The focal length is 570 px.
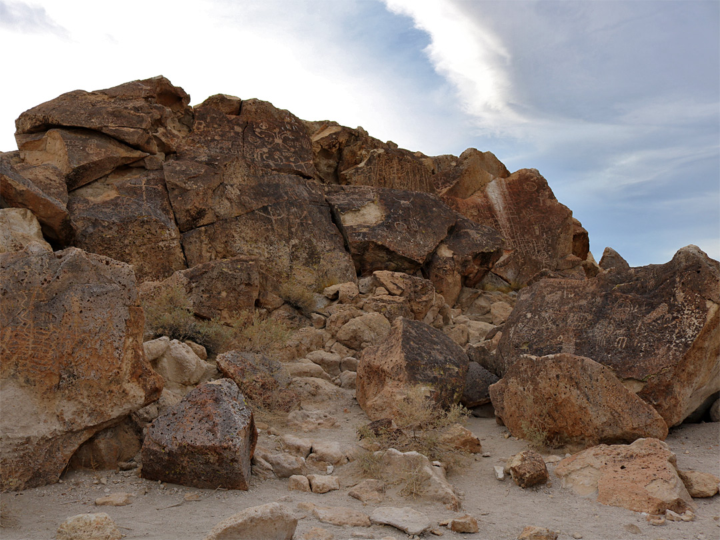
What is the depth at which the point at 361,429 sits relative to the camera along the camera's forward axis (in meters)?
4.57

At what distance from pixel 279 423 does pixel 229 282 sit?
122 inches

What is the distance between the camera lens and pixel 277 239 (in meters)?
9.68

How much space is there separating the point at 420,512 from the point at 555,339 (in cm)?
281

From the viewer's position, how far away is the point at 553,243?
1336 cm

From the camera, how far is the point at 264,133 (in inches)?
441

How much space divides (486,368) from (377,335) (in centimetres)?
161

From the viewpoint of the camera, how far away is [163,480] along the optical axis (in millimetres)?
3484

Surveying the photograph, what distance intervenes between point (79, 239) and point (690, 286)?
7633 millimetres

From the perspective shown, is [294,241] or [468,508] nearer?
[468,508]

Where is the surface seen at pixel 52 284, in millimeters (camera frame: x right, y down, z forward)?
(-2011, 94, 3715)

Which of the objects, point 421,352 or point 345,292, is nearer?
point 421,352

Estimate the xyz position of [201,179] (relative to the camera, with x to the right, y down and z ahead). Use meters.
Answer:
(-2.67, -1.54, 9.59)

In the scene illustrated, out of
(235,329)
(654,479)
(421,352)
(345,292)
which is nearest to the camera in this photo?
(654,479)

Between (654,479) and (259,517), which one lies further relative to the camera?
(654,479)

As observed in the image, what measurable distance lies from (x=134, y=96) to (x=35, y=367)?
7.89 m

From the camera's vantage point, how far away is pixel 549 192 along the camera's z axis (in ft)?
45.3

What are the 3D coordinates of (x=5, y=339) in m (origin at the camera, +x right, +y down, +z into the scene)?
(-2.17, 0.43, 3.48)

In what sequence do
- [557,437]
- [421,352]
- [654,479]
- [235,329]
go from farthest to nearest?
1. [235,329]
2. [421,352]
3. [557,437]
4. [654,479]

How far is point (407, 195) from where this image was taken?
11.4 meters

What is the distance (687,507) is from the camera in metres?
3.22

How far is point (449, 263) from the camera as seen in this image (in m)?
10.8

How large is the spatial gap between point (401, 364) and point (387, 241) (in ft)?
17.2
